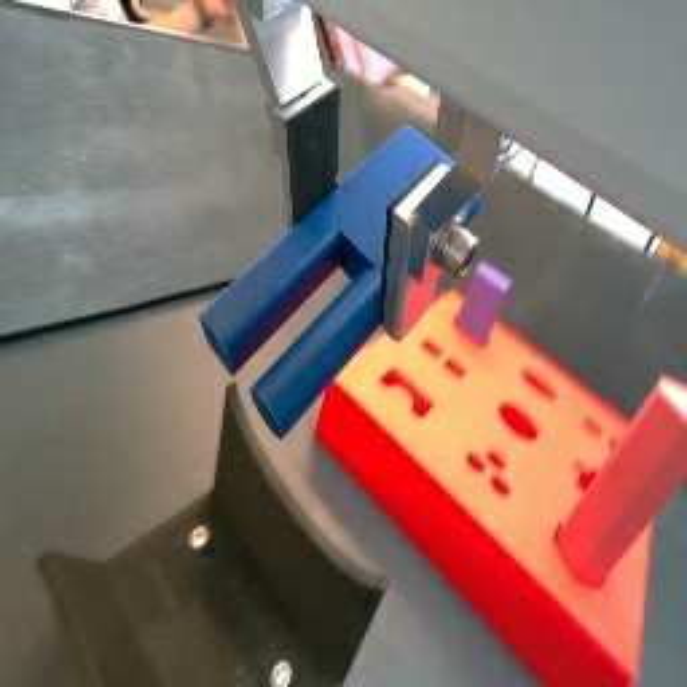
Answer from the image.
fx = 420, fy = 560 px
Comparing how far the surface at 385,562 and the surface at 60,162 are from the camera, the farther is the surface at 60,162.
Looking through the camera, the surface at 124,599 is about 217 mm away.
The camera is separated from the surface at 218,615 by 226 mm.
The range from the camera to the red board located at 497,470 is 303 mm.
The surface at 352,532 is at a depth of 295 mm.
Taking depth into account, the red board located at 497,470 and the surface at 60,162 are 396 mm apart.
